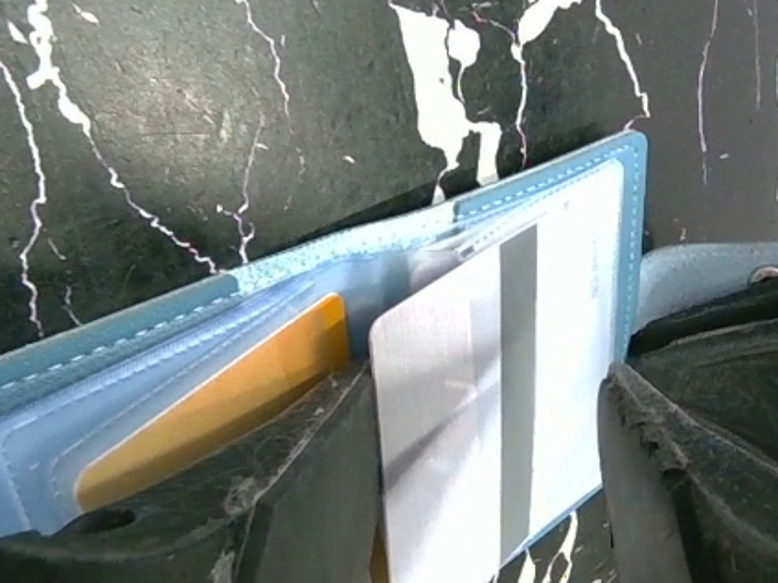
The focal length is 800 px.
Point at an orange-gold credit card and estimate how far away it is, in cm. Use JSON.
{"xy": [243, 398], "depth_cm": 12.2}
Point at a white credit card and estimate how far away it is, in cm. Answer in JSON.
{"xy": [491, 344], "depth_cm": 16.2}
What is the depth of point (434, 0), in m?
0.14
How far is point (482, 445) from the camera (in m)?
0.17
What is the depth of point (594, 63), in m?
0.17
